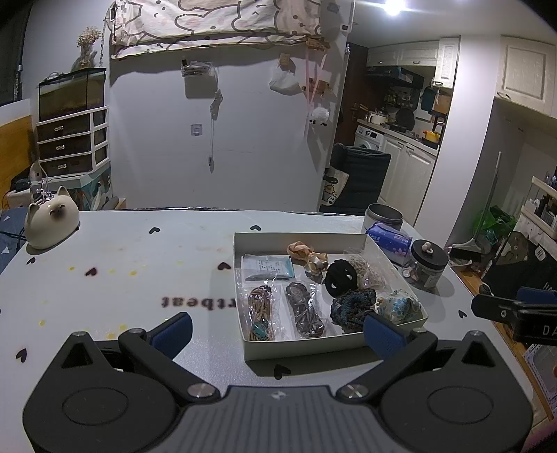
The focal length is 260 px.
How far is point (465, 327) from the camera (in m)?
0.442
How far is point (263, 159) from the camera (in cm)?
124.3
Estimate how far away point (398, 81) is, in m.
2.275
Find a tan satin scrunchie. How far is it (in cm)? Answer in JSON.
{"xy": [306, 256], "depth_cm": 54.5}
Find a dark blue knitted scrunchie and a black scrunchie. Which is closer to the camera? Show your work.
Dark blue knitted scrunchie: pixel (352, 308), depth ≈ 40.8 cm
Black scrunchie: pixel (341, 276), depth ≈ 48.9 cm
Compare the depths: 40.8 < 48.9
Closer to the camera: dark blue knitted scrunchie
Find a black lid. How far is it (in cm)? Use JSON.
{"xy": [426, 264], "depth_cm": 50.1}
